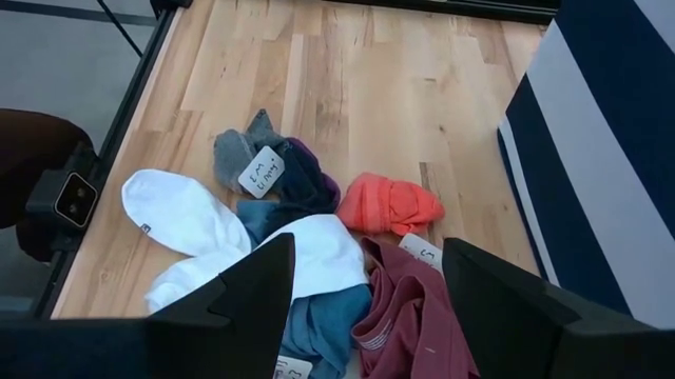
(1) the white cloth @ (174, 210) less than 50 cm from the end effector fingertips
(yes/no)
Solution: yes
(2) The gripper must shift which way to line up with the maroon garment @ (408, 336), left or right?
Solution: right
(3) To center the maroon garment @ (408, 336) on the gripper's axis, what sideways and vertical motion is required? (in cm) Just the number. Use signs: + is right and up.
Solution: [4.5, -14.6]
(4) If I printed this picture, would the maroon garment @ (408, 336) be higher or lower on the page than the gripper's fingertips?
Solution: lower
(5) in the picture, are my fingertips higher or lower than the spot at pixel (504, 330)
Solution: higher
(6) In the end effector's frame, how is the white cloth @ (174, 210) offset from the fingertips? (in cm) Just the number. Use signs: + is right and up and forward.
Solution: [-18.2, -8.7, 22.9]
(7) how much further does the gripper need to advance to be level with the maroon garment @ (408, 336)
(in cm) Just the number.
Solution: 11.7
